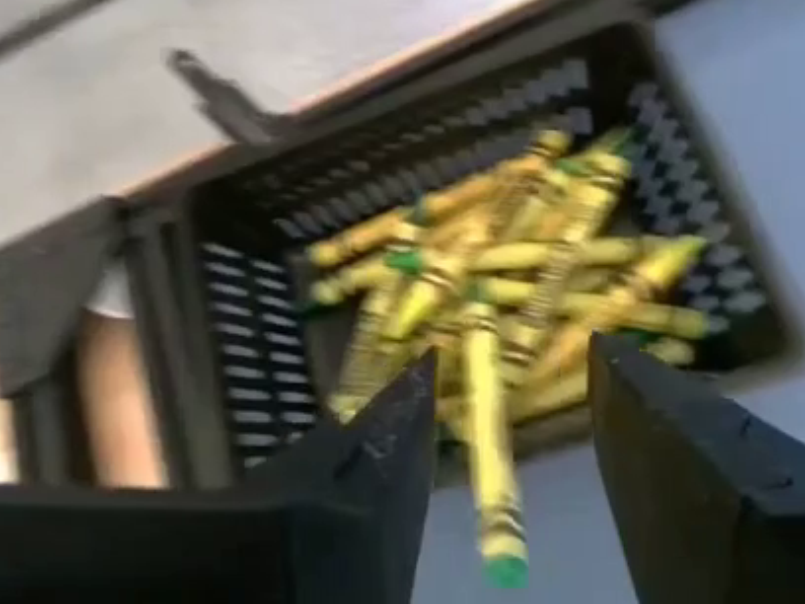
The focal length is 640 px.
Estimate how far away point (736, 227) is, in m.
0.164
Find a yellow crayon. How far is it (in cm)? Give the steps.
Position in the image: (659, 269)
Edges: (532, 380), (693, 238)
Size in pixels = sqrt((693 - 532)^2 + (380 - 238)^2) = 215 px
Real size: about 6.4 cm
Distance from the camera = focal length * real size / size in pixels = 640 * 6.4 / 215 = 19.1 cm
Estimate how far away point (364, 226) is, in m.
0.232
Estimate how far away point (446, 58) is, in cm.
24.0
